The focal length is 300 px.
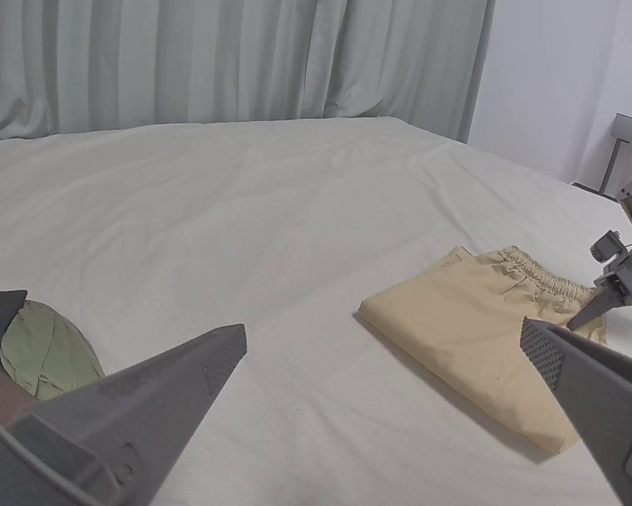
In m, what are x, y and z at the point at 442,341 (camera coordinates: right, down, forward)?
(0.124, 0.095, 0.287)

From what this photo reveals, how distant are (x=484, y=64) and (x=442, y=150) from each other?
1.295 metres

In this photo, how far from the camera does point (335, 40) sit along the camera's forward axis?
3.497ft

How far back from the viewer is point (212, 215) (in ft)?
1.672

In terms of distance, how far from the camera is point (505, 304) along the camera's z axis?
0.334 meters

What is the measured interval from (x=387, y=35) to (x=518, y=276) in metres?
1.396

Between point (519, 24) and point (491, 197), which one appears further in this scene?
point (519, 24)

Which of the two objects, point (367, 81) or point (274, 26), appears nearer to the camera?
point (274, 26)

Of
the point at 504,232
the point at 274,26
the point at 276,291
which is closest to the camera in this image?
the point at 276,291

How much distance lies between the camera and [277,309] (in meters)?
0.355

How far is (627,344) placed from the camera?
277 millimetres

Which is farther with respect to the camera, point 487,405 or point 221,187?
point 221,187

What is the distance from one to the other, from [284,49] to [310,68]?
14.2 centimetres

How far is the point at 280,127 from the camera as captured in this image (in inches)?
42.81

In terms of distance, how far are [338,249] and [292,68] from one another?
3.449 feet

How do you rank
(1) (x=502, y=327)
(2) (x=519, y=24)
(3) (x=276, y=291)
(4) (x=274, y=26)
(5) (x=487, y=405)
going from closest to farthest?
(5) (x=487, y=405) < (1) (x=502, y=327) < (3) (x=276, y=291) < (4) (x=274, y=26) < (2) (x=519, y=24)

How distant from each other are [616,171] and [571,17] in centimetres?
125.9

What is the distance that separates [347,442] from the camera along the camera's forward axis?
9.44 inches

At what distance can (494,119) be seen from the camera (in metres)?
1.734

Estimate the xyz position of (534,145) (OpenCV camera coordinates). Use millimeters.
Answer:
(1533, -701, 1634)

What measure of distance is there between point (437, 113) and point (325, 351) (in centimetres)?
187.3

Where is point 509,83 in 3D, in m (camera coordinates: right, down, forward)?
(1.329, -1.141, 1.538)

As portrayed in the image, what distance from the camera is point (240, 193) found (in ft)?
1.929
